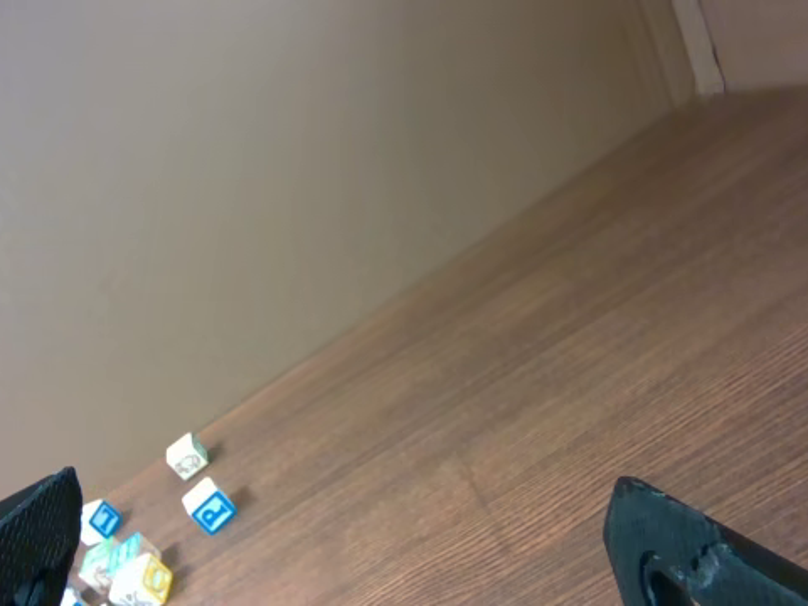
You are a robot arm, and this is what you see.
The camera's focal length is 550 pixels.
**Question:** lateral delta fingertips to the cube at (207, 505)
**Answer:** 11.4cm left

**Question:** Which way, up or down in the wrist camera picture, should the jaws move so they point straight at the cube at (207, 505)?
**Answer:** Down

**Question:** How far ahead along the tool axis is the cube at (207, 505) from the TCP?
**Answer:** Approx. 26.8cm

